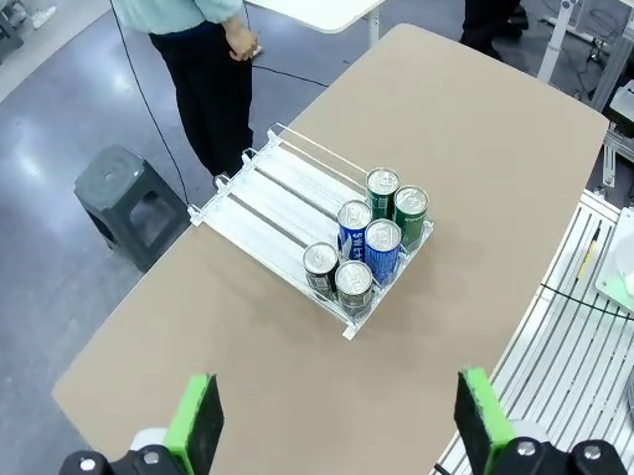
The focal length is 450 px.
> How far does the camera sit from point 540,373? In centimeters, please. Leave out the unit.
76.0
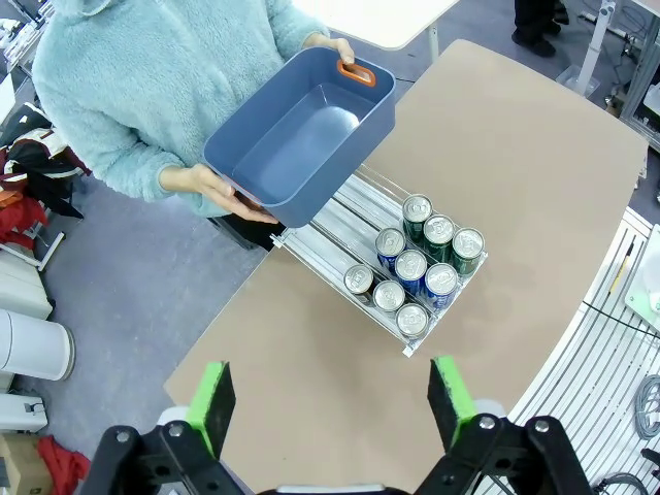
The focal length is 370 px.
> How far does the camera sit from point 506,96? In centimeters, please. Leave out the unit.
78.0
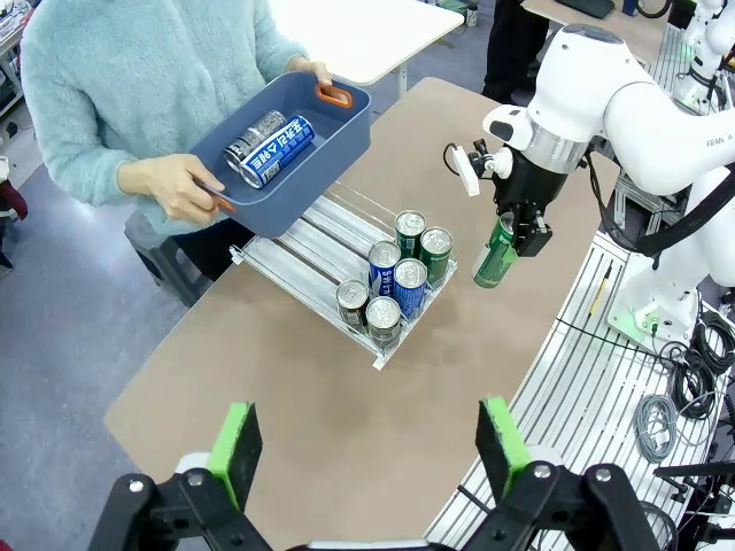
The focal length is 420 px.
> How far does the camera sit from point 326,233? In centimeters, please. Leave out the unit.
83.5
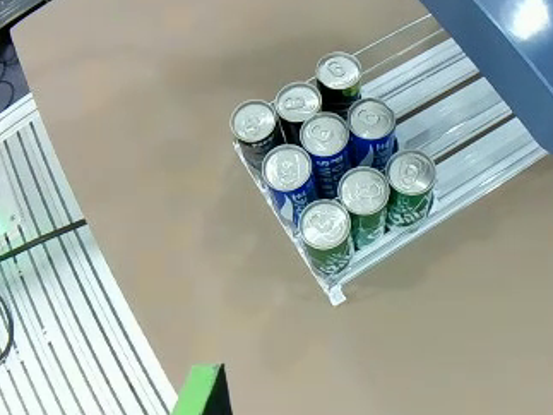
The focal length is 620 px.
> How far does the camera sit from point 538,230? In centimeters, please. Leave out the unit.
70.8
